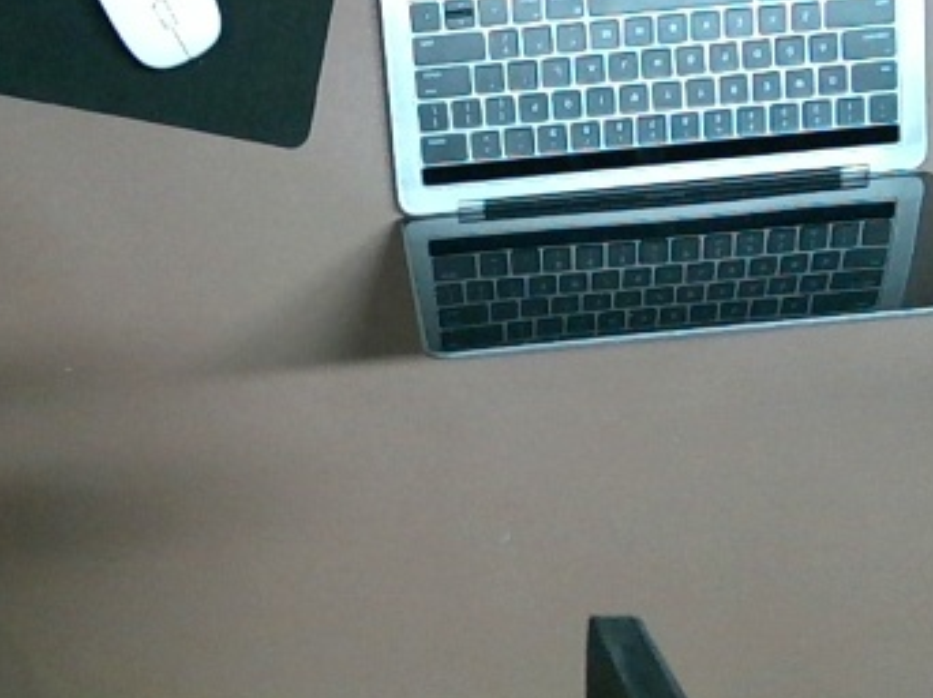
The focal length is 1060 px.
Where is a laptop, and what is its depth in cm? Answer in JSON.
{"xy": [656, 14], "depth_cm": 58.7}
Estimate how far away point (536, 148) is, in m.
0.598
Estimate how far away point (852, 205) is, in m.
0.544
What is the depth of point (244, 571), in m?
0.639
